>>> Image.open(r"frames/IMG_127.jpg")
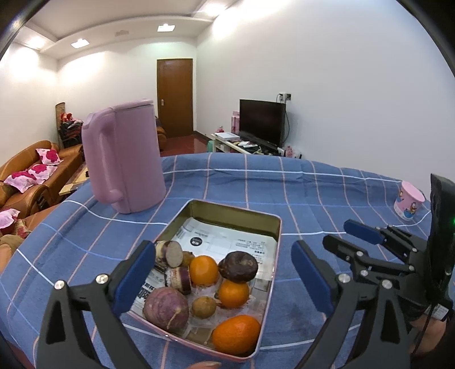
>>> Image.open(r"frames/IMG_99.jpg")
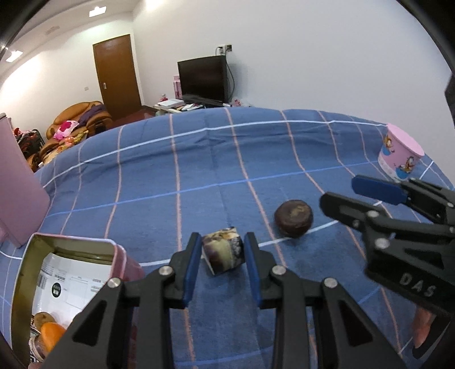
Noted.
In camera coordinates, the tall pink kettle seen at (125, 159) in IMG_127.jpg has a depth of 271 mm.
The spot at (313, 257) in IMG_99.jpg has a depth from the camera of 138 mm.
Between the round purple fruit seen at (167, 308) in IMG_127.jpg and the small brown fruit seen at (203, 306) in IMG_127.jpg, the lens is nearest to the round purple fruit.
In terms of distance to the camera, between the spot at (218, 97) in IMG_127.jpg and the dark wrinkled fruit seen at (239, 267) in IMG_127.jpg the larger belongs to the spot at (218, 97) in IMG_127.jpg.
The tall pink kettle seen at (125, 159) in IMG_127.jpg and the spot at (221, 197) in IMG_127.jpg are 211 mm apart.
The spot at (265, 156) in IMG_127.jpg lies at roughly 423 mm from the camera.
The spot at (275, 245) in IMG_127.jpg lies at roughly 254 mm from the camera.
